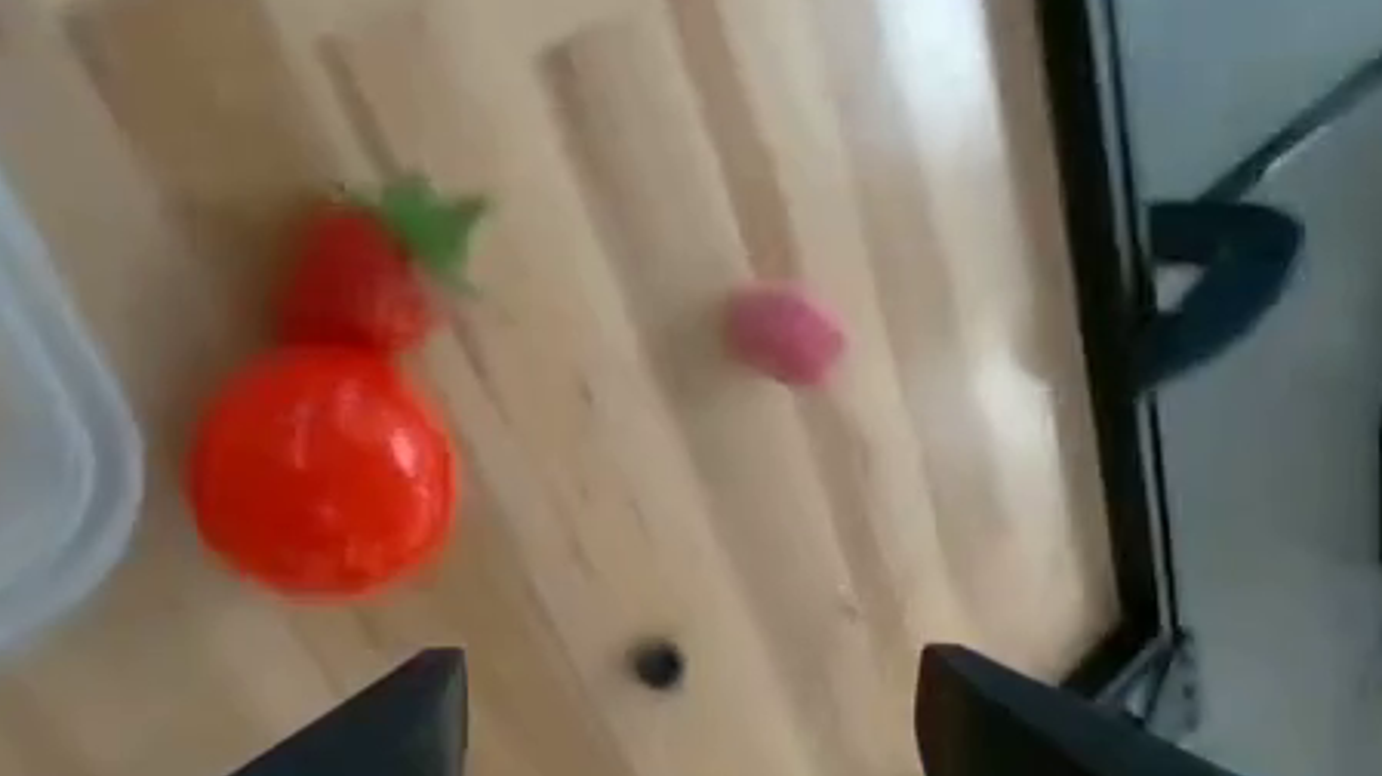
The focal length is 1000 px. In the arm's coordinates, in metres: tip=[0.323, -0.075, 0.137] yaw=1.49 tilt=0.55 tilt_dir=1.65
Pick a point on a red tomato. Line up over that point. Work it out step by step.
Red tomato: at (321, 469)
Spot straight below the gripper: (381, 479)
Offset right in the image ~ -0.011 m
Offset up in the image ~ 0.003 m
Image right, in the arm's axes = (cos(yaw), sin(yaw)) = (cos(1.49), sin(1.49)) = (0.081, 0.997)
Image up, in the arm's axes = (-sin(yaw), cos(yaw)) = (-0.997, 0.081)
Move = offset right * image right + offset up * image up = -0.011 * (0.081, 0.997) + 0.003 * (-0.997, 0.081) = (-0.004, -0.011) m
New position = tip + move = (0.323, -0.075) + (-0.004, -0.011) = (0.319, -0.086) m
Distance to move = sqrt((-0.004)**2 + (-0.011)**2) = 0.012 m
Lined up to begin with (within 0.02 m)? 0.012 < 0.02, so yes
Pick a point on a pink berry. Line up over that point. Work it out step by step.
Pink berry: at (783, 340)
Spot straight below the gripper: (381, 479)
Offset right in the image ~ 0.126 m
Offset up in the image ~ 0.019 m
Image right, in the arm's axes = (cos(yaw), sin(yaw)) = (cos(1.49), sin(1.49)) = (0.081, 0.997)
Image up, in the arm's axes = (-sin(yaw), cos(yaw)) = (-0.997, 0.081)
Move = offset right * image right + offset up * image up = 0.126 * (0.081, 0.997) + 0.019 * (-0.997, 0.081) = (-0.009, 0.127) m
New position = tip + move = (0.323, -0.075) + (-0.009, 0.127) = (0.314, 0.052) m
Distance to move = sqrt((-0.009)**2 + 0.127**2) = 0.127 m
Lined up to begin with (within 0.02 m)? 0.127 >= 0.02, so no
